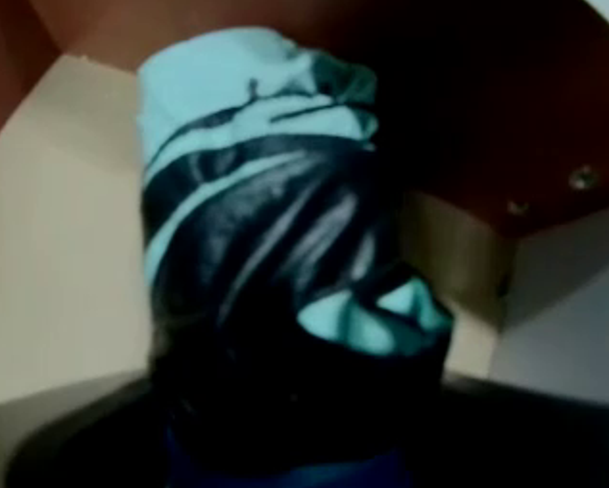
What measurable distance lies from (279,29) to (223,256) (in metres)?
0.069

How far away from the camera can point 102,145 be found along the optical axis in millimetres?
103

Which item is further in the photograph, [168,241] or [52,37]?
[52,37]

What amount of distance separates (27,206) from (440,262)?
18.6 centimetres

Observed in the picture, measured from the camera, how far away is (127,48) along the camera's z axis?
9.7cm

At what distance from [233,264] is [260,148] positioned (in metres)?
0.028

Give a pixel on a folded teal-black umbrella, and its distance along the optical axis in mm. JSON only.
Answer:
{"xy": [252, 214], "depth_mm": 65}

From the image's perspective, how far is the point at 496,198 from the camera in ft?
0.376

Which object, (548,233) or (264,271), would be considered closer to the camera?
(264,271)

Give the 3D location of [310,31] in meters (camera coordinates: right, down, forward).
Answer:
(0.003, -0.061, 0.072)

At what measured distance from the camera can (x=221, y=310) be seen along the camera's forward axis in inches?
2.47

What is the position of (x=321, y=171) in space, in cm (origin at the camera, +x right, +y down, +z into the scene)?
(0.4, -1.7, 6.8)

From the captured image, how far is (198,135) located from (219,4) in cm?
4.5

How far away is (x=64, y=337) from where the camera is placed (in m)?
0.087

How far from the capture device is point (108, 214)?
0.099 metres

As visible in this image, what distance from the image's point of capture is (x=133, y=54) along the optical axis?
9.9 centimetres

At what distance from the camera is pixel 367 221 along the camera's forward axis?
7.1 centimetres

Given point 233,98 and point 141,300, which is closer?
point 233,98
